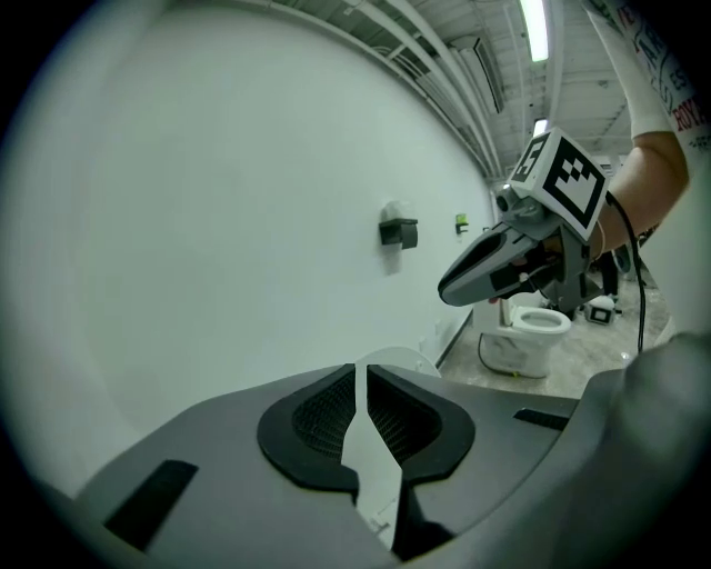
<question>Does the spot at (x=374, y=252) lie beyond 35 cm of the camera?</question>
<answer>yes</answer>
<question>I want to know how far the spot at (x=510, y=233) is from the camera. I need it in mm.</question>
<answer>122 mm</answer>
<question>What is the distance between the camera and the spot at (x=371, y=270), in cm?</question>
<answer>70.3 cm</answer>
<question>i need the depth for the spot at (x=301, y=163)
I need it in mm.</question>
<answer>475 mm</answer>
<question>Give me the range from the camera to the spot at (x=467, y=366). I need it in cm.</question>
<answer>112.3 cm</answer>
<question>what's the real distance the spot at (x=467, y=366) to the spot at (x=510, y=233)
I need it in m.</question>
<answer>1.425 m</answer>
